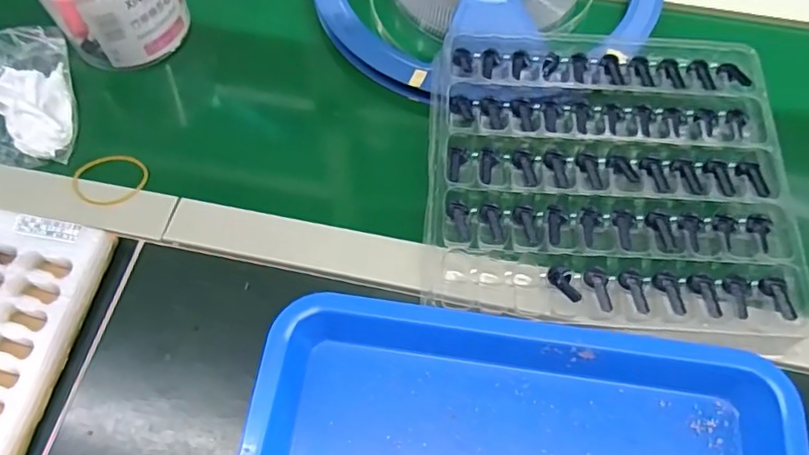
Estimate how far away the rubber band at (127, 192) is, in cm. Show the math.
Edges: (72, 188), (149, 172)
True size ≈ 6.3 cm
Size in pixels = √((149 - 72)² + (188 - 172)²) = 79 px
Focal length ≈ 550 px
Distance = focal length · true size / size in pixels = 550 · 6.3 / 79 = 43.9 cm
